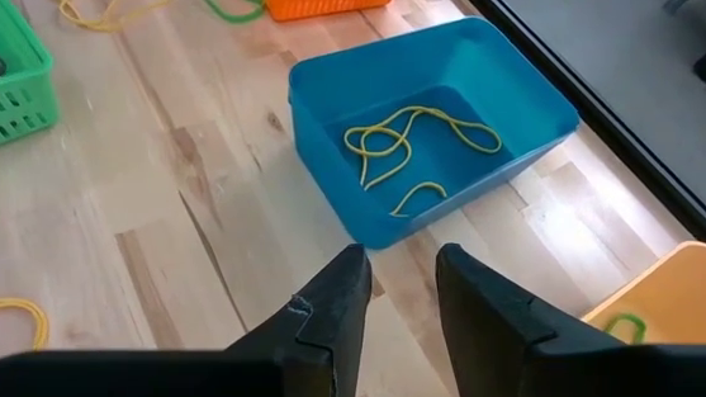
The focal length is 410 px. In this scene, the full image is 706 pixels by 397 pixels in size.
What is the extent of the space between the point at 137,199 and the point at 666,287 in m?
0.35

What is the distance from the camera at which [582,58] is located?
190.4 centimetres

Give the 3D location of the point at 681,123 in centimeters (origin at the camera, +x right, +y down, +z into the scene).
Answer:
(150.8, -34.3, 181.2)

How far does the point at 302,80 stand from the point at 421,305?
16.7 cm

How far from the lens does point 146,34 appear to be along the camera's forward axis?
34.0 centimetres

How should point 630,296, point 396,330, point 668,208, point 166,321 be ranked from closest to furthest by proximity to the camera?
1. point 166,321
2. point 396,330
3. point 630,296
4. point 668,208

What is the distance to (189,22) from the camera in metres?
0.36

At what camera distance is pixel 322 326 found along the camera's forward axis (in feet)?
0.21

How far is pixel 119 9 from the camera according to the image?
34.8cm

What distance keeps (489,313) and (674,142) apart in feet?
7.18

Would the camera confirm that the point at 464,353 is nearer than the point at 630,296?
Yes

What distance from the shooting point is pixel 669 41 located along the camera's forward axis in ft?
7.06

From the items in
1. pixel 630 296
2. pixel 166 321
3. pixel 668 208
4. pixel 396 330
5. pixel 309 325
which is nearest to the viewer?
pixel 309 325

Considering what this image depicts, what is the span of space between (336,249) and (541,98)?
195 millimetres

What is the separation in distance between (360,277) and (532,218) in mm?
276

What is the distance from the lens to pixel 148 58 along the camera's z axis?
32.8 cm

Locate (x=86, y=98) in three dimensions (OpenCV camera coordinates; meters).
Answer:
(-0.190, -0.072, 0.299)

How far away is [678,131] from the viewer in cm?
178.2

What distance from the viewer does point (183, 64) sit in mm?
332

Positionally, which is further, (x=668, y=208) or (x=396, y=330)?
(x=668, y=208)

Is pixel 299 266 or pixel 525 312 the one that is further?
pixel 299 266

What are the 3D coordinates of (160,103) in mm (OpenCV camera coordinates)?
(-142, -70, 309)

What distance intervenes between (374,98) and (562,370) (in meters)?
0.30
